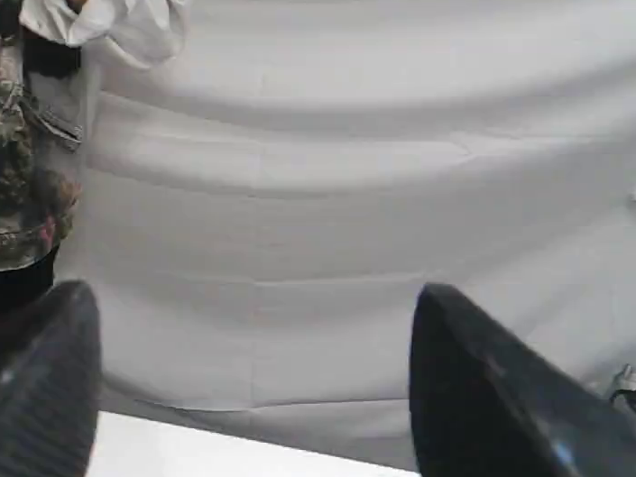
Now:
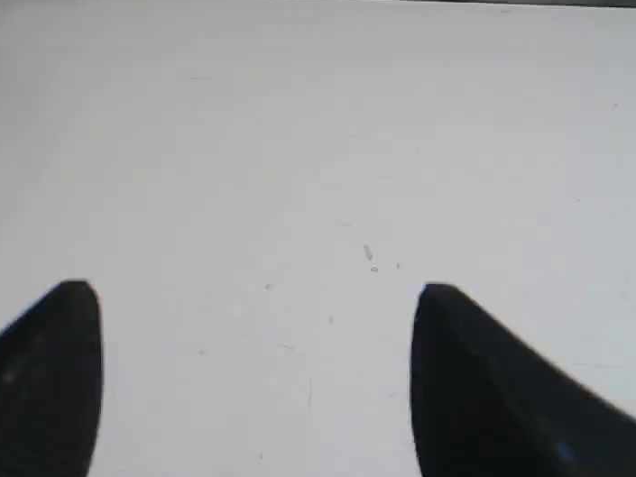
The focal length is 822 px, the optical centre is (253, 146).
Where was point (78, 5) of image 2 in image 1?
hidden
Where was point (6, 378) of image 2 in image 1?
on the gripper
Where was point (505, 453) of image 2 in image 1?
on the gripper
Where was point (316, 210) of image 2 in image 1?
out of view
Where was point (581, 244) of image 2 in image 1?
out of view
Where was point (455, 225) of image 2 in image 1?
out of view
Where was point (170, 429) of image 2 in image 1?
out of view
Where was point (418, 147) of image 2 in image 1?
out of view
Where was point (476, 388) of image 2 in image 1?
on the gripper
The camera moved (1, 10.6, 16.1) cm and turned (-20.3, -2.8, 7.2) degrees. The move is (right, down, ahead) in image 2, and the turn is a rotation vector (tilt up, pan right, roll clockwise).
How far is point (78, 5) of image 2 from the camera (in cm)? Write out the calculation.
Same point in image 1: hidden, so can't triangulate
Depth ≈ 62.4 cm
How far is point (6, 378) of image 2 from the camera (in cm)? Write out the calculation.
Same point in image 1: it moves with the camera, so can't triangulate
Depth ≈ 8.7 cm
